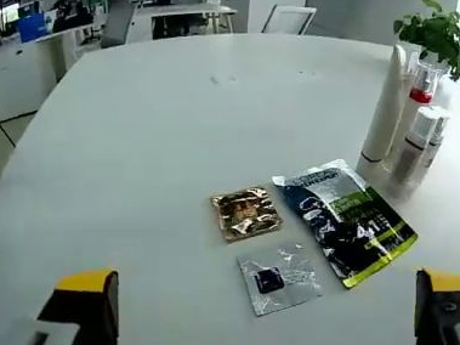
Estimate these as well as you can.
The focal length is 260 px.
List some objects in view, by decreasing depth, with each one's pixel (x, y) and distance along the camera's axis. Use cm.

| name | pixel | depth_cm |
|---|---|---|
| white office chair | [282, 18] | 118.0 |
| white squeeze tube | [379, 139] | 29.4 |
| clear plastic packet | [248, 213] | 27.2 |
| clear plastic packet | [358, 232] | 25.6 |
| clear plastic packet | [282, 277] | 21.5 |

